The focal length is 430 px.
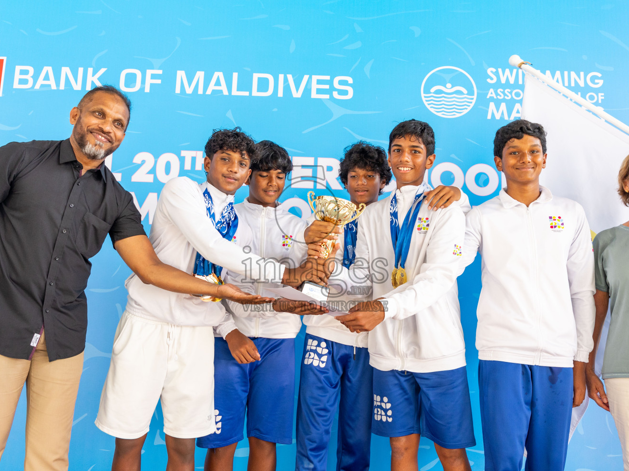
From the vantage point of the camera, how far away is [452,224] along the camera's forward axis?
2365 mm

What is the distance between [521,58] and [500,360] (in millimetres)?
2500

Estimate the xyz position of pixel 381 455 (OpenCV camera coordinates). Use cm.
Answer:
(49, 162, 319)

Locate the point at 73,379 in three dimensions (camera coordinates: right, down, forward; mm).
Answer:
(-1198, 719, 2158)

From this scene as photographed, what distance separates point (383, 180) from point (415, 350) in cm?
124

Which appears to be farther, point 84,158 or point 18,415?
point 18,415

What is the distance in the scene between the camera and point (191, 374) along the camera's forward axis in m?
2.29

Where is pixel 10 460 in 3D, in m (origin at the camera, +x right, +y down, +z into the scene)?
(-2.21, 1.64, 3.15)

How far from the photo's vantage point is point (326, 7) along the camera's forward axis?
3.49 m

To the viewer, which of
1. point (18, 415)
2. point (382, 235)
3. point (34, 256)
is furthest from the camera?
point (18, 415)

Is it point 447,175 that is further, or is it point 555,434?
point 447,175

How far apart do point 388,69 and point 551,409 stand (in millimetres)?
2610

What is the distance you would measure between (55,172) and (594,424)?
154 inches

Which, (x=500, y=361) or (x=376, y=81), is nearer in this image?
(x=500, y=361)

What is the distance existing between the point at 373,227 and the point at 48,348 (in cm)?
180

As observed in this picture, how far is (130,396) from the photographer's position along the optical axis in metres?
2.20

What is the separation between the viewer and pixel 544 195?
257 cm

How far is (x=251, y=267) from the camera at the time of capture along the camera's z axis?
226 centimetres

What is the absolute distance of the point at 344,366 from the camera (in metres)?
2.58

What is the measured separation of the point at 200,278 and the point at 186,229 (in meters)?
0.27

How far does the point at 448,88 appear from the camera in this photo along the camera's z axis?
11.2ft

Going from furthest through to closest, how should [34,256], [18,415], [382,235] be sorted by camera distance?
[18,415], [382,235], [34,256]

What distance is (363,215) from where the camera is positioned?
107 inches
